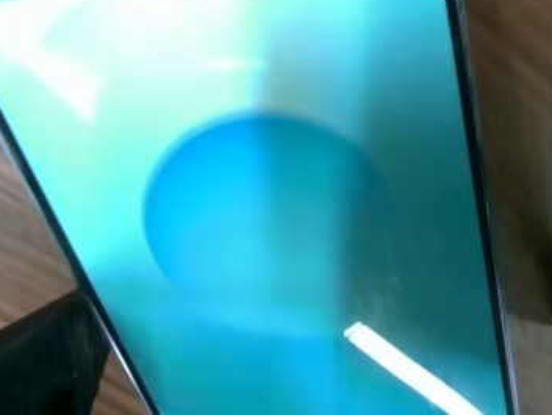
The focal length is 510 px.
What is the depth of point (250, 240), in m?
0.085
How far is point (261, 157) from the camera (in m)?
0.080
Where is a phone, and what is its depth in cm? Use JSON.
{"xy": [215, 61], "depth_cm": 7.5}
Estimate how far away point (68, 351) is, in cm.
8.1
